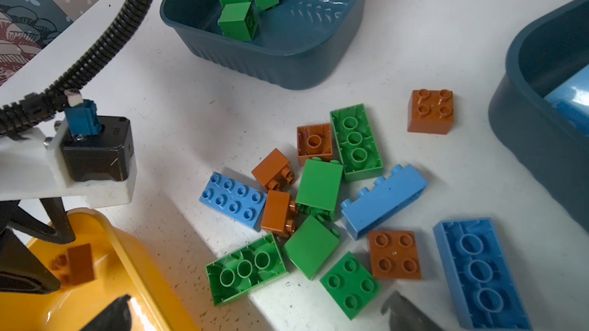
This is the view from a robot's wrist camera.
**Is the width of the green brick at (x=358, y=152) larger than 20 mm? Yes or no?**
yes

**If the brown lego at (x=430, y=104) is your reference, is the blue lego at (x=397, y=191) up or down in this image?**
down

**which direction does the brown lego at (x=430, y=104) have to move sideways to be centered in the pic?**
left

